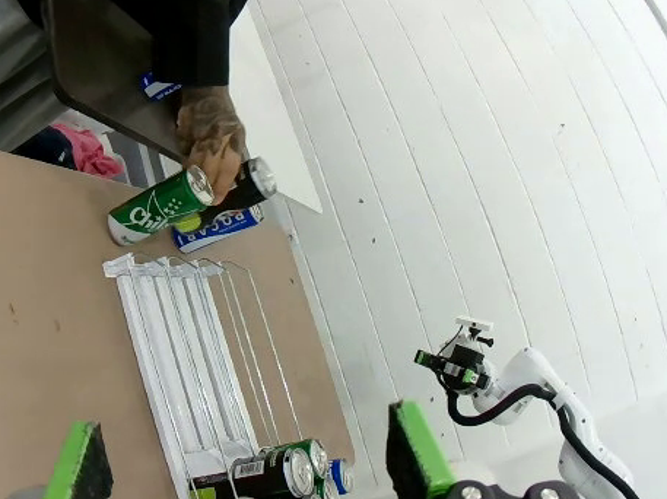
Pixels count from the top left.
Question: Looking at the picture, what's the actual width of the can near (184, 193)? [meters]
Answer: The physical width of the can near (184, 193) comes out to 0.049 meters.

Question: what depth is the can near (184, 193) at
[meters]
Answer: The can near (184, 193) appears at a camera distance of 0.582 meters.

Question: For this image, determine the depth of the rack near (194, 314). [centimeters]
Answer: The rack near (194, 314) is at a depth of 73.1 centimeters.

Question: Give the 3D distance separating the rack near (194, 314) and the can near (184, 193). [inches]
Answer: The distance separating the rack near (194, 314) and the can near (184, 193) is roughly 8.3 inches.

